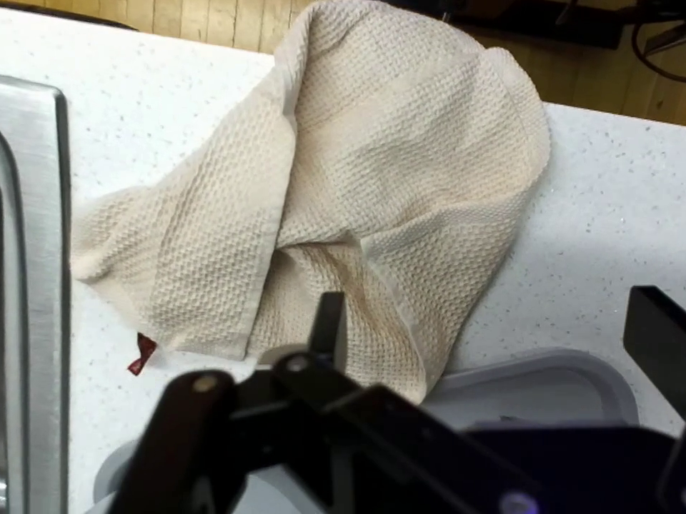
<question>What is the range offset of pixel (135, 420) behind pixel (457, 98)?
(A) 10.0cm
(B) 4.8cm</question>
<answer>A</answer>
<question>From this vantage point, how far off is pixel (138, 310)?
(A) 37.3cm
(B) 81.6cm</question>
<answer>A</answer>
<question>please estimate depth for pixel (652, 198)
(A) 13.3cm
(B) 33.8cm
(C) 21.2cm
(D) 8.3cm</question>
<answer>B</answer>
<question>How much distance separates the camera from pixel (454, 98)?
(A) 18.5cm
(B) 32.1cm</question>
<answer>B</answer>
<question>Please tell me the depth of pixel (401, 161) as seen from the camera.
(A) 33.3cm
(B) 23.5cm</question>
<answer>A</answer>
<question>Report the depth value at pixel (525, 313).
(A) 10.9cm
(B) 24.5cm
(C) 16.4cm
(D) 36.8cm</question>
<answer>D</answer>
